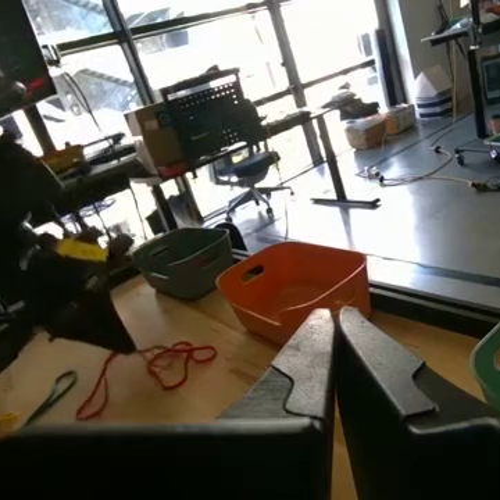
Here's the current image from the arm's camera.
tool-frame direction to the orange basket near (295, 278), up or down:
Down
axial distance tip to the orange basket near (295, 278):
37.8 centimeters
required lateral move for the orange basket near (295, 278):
Left
